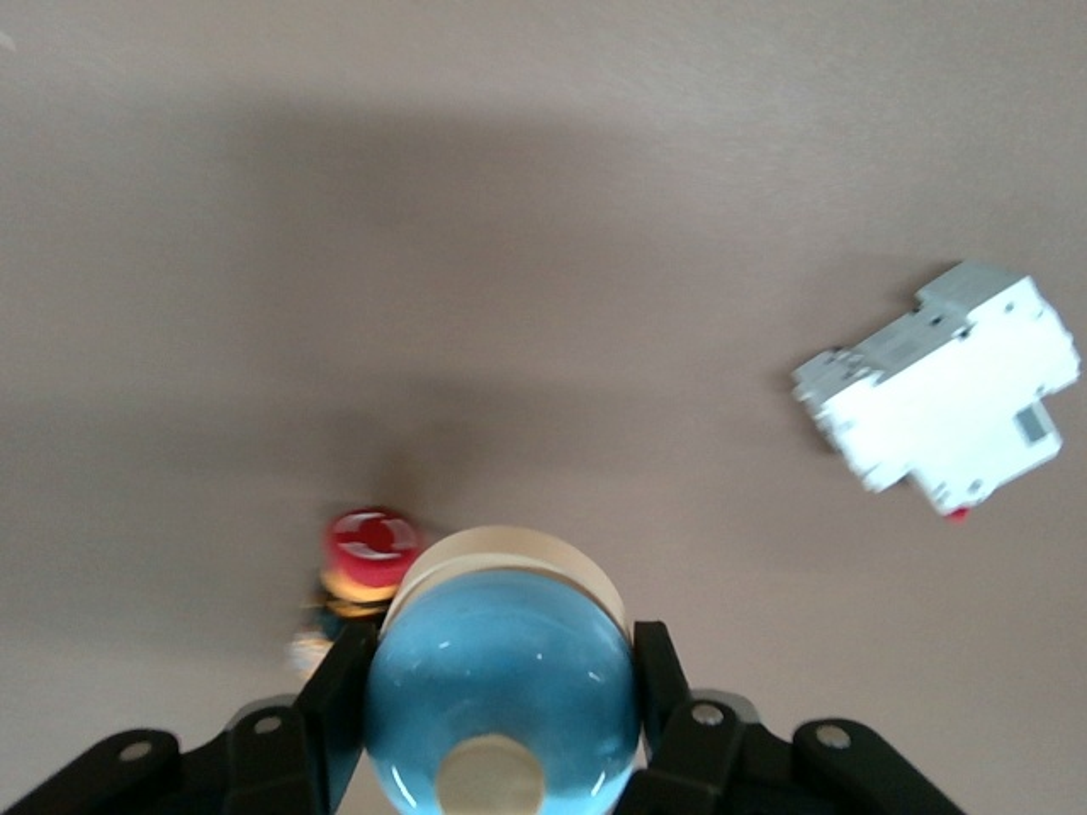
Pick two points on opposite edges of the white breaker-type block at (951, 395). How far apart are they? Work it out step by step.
Physical span ~ 6.9 cm
Opposite edges: (900, 316), (1008, 481)
Span in the image = sqrt((1008 - 900)**2 + (481 - 316)**2) = 197 px
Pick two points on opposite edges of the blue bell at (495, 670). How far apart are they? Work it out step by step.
Physical span ~ 5.4 cm
Opposite edges: (369, 670), (634, 670)
Span in the image = 634 - 369 = 265 px
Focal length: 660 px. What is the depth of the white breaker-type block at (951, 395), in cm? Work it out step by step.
Depth = focal length * physical span / span in the image = 660 * 6.9 / 197 = 23.1 cm
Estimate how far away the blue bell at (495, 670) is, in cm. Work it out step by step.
Depth = focal length * physical span / span in the image = 660 * 5.4 / 265 = 13.4 cm
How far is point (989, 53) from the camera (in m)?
0.212
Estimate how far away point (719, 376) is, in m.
0.256
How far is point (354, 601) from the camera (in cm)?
27.2
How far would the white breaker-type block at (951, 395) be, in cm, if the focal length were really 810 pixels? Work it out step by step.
Depth = focal length * physical span / span in the image = 810 * 6.9 / 197 = 28.4 cm
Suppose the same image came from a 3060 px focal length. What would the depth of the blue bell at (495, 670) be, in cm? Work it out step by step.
Depth = focal length * physical span / span in the image = 3060 * 5.4 / 265 = 62.4 cm
